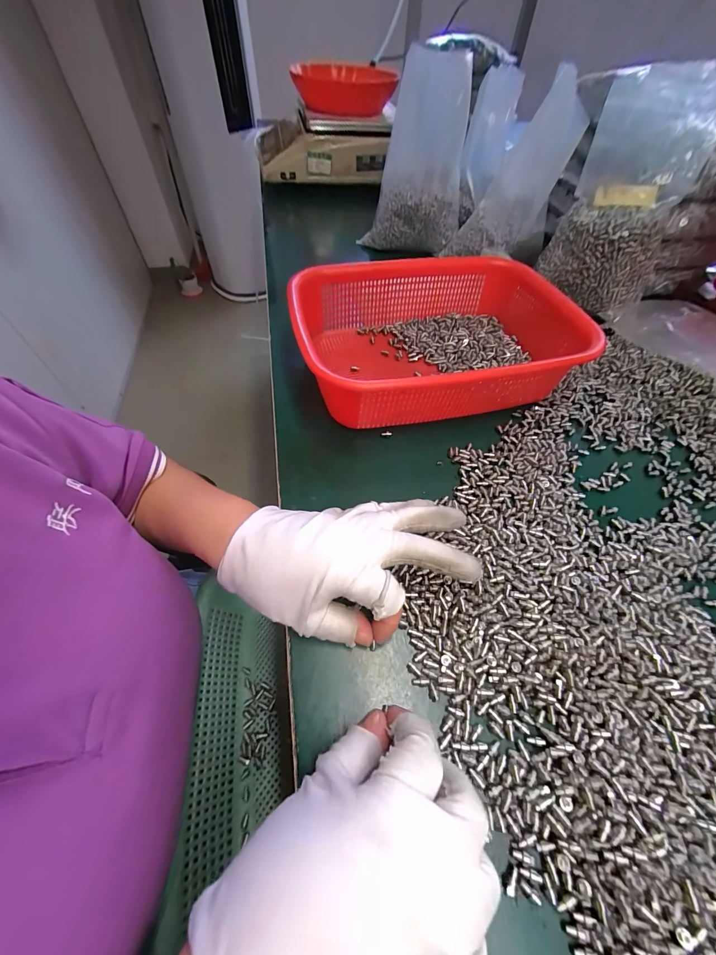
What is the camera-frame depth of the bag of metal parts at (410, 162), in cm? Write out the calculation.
Opposite edges: (455, 50), (403, 252)
Actual span parallel to the image plane: about 31.0 cm
Span in pixels = sqrt((455 - 403)^2 + (252 - 50)^2) = 209 px
Focal length: about 340 px
Depth = focal length * actual span / span in pixels = 340 * 31.0 / 209 = 50.4 cm
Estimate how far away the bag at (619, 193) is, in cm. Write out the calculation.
Opposite edges: (608, 72), (608, 319)
Actual span parallel to the image plane: about 29.9 cm
Span in pixels = 319 - 72 = 247 px
Depth = focal length * actual span / span in pixels = 340 * 29.9 / 247 = 41.2 cm
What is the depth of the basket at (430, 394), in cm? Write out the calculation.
Opposite edges: (305, 362), (602, 329)
Actual span parallel to the image plane: about 32.5 cm
Span in pixels = sqrt((602 - 305)^2 + (362 - 329)^2) = 299 px
Depth = focal length * actual span / span in pixels = 340 * 32.5 / 299 = 37.0 cm
